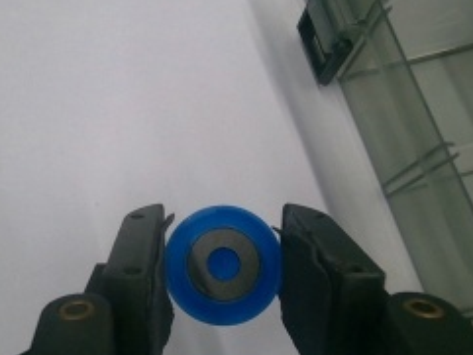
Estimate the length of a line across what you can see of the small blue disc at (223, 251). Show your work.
Real size: about 2.4 cm
Edge pixels: (223, 206), (223, 324)
Size in pixels = 324 - 206 = 118 px
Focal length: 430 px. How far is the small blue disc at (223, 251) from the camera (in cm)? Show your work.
Distance from the camera = focal length * real size / size in pixels = 430 * 2.4 / 118 = 8.7 cm
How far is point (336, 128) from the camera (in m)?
0.16
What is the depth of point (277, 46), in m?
0.17
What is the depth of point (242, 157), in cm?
15.6
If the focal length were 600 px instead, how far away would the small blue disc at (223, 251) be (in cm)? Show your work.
Distance from the camera = focal length * real size / size in pixels = 600 * 2.4 / 118 = 12.2 cm
